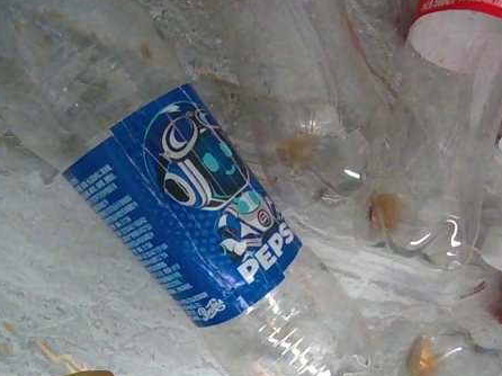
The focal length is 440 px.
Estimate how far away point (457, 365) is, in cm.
26.4
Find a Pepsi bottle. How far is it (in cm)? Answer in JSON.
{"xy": [194, 229], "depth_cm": 15.4}
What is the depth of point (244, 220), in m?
0.16
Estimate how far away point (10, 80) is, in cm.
17.5
